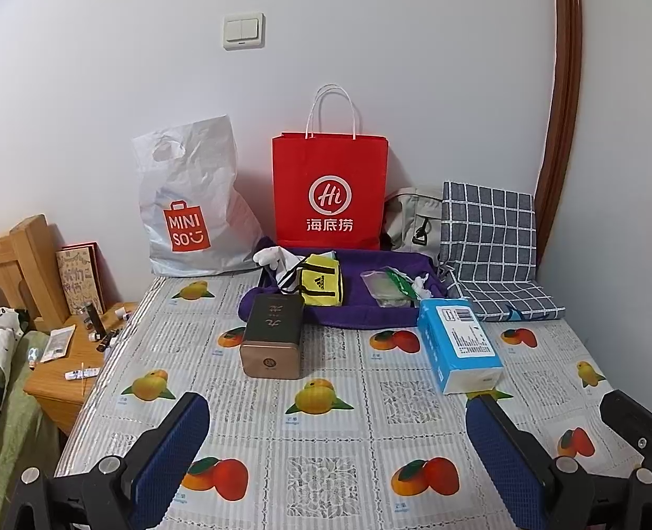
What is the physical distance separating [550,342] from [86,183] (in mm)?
1175

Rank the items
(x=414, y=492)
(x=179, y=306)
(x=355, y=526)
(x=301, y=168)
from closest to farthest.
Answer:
(x=355, y=526), (x=414, y=492), (x=179, y=306), (x=301, y=168)

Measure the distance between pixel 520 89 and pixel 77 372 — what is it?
132.5cm

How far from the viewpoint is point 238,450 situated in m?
0.329

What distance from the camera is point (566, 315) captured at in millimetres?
697

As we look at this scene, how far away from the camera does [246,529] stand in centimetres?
24.3

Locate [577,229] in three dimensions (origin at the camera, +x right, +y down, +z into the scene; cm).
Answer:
(65.5, -11.7, 66.0)

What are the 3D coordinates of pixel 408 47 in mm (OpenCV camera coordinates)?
(181, -511, 609)

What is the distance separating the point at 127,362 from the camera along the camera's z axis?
1.427 ft

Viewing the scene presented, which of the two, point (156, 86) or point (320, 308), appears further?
point (156, 86)

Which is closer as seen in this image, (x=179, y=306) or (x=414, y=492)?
(x=414, y=492)

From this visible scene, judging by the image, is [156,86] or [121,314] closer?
[156,86]

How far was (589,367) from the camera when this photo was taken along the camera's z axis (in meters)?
0.438

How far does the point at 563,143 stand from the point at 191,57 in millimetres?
952

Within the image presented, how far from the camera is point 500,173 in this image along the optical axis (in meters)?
0.761

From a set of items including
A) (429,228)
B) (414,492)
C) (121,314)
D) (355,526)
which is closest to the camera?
(355,526)

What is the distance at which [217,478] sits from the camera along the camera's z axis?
29.4 cm

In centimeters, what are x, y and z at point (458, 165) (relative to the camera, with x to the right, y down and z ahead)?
(33.3, -26.2, 75.2)

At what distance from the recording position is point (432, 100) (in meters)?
0.673

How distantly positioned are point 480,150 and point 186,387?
82.7 cm

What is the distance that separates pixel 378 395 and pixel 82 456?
42.5 cm

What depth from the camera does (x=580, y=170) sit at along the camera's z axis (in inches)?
24.79

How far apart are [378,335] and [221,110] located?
59.2 centimetres
